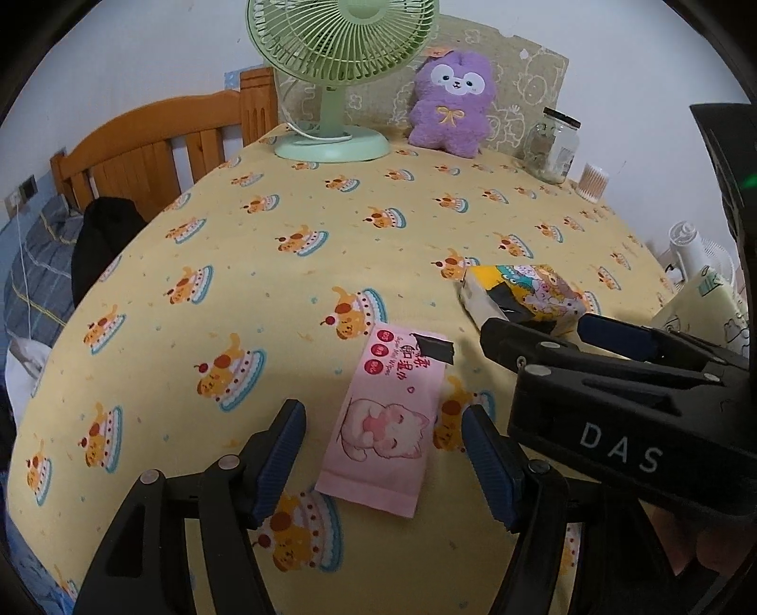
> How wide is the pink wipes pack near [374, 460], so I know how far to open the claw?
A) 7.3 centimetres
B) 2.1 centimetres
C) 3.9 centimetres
C
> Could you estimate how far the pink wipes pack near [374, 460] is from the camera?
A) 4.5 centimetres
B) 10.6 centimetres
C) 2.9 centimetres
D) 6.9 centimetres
B
